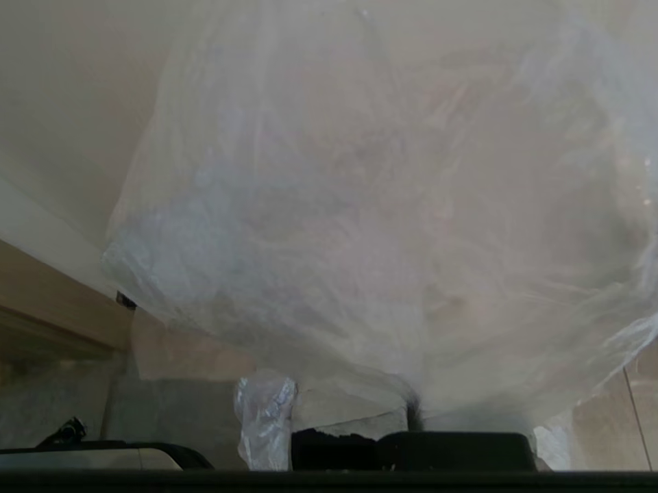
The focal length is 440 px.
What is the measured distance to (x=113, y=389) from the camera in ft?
2.37

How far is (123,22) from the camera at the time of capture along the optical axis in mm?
350

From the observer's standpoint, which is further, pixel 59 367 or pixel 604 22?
pixel 59 367

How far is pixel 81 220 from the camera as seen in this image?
643 mm

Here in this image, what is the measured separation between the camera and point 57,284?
0.61 m

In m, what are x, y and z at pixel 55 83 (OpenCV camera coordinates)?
(-0.246, -0.147, 0.408)

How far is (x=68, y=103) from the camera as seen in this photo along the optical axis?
43.2 cm

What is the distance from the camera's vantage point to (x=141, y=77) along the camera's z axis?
400 mm

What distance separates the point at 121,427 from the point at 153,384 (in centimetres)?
7.6

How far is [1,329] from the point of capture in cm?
56.0

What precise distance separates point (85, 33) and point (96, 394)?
571 millimetres

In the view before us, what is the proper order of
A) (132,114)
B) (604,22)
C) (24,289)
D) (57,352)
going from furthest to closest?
(57,352) → (24,289) → (132,114) → (604,22)

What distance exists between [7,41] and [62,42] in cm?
4.2

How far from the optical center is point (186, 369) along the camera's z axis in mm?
721

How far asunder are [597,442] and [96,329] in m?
0.74

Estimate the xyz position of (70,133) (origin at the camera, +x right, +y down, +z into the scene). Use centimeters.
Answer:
(-26.9, -11.8, 47.2)

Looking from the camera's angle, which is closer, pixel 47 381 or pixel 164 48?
pixel 164 48

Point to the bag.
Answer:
[415, 205]
